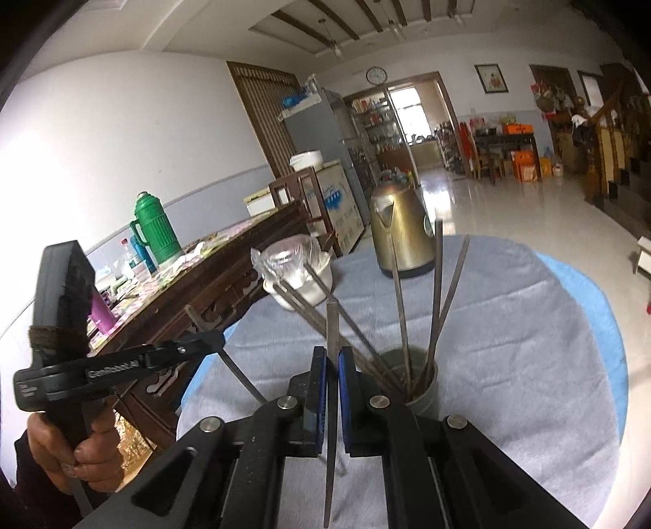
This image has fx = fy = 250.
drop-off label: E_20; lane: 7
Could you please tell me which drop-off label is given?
The drop-off label given is E_20.

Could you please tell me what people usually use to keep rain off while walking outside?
An umbrella

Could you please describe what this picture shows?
A hand-held black gripper reaches over a cloth-covered round table towards a cup of chopsticks, with a metal kettle behind it and a furnished room beyond.

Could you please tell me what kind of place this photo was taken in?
It looks like the inside of a home, with a dining area and a staircase.

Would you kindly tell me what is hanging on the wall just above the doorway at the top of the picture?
It is a round wall clock.

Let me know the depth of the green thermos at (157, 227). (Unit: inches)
31.7 inches

